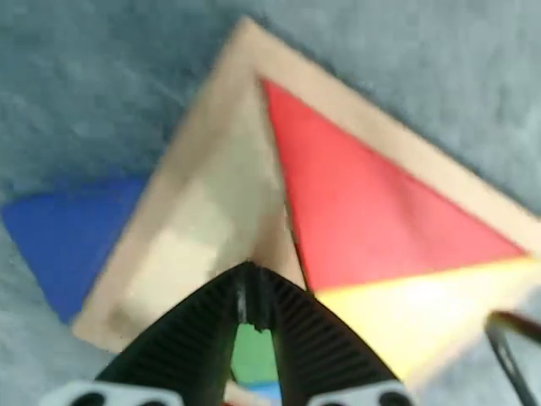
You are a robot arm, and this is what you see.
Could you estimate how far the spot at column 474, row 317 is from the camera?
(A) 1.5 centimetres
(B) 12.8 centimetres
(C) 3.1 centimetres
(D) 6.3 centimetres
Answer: B
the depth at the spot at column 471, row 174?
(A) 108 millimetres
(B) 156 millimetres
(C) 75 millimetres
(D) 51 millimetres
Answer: A
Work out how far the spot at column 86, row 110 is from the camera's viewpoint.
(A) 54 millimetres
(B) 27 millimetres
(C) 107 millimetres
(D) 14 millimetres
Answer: C
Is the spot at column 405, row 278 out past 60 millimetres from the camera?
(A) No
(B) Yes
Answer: B
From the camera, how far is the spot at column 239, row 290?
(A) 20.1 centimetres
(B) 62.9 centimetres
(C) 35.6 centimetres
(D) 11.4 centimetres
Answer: D
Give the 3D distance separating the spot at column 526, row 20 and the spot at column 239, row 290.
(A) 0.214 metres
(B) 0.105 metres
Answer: B
